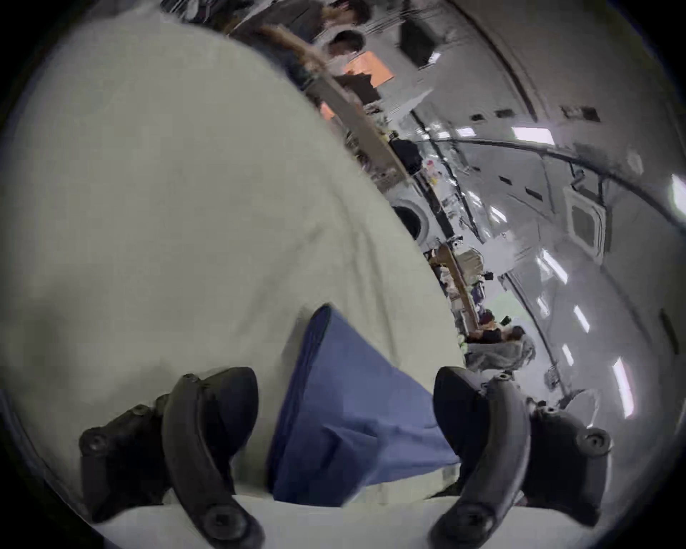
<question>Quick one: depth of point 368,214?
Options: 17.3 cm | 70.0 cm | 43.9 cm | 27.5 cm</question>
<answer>43.9 cm</answer>
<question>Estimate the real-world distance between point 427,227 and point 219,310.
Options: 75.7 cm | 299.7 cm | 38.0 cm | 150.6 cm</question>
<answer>150.6 cm</answer>
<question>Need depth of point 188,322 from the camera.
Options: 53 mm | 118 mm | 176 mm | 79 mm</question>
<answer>79 mm</answer>
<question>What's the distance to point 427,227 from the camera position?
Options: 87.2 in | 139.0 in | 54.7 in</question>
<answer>54.7 in</answer>
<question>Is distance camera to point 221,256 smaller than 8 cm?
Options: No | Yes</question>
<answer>No</answer>
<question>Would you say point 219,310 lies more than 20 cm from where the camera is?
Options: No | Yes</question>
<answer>No</answer>
